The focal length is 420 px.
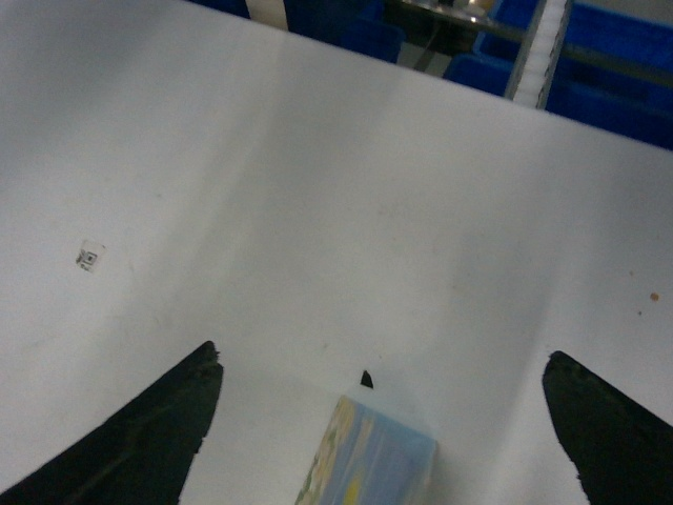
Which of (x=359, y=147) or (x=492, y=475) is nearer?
(x=492, y=475)

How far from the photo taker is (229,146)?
1.001ft

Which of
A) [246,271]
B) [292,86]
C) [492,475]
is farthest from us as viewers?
[292,86]

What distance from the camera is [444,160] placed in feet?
0.959

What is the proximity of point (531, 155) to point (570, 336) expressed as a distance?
0.126m

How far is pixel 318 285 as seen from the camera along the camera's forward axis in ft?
0.877

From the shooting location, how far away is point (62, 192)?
29.8cm

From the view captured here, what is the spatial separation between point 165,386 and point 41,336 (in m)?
0.241

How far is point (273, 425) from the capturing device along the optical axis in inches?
9.47

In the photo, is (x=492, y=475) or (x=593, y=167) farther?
(x=593, y=167)

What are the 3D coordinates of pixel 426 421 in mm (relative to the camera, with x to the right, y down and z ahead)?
(46, 91, 237)

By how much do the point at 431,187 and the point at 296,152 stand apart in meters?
0.099

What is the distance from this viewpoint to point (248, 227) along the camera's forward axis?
28.3 cm

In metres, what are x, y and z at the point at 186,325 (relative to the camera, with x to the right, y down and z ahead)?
(-0.099, 0.040, 0.262)

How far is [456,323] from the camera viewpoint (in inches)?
10.04

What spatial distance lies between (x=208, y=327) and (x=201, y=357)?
18.0 cm

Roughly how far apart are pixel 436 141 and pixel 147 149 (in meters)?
0.211

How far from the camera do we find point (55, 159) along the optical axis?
308mm

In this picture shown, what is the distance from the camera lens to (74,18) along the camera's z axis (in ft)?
1.166

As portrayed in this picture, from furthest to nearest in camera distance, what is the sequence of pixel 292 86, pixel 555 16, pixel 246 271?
pixel 555 16 → pixel 292 86 → pixel 246 271

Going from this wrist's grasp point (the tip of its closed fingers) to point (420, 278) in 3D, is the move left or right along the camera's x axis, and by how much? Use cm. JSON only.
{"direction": "right", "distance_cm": 3.9}

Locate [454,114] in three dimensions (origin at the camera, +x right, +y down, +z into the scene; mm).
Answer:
(80, -107, 304)

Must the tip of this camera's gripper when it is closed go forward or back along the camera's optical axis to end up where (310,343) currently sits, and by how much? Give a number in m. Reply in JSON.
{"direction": "forward", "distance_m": 0.154}

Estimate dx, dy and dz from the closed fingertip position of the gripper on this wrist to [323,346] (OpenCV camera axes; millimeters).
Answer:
(-22, 29, 153)

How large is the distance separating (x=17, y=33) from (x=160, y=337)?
30.5 cm

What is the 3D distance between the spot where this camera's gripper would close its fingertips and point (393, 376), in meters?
0.153
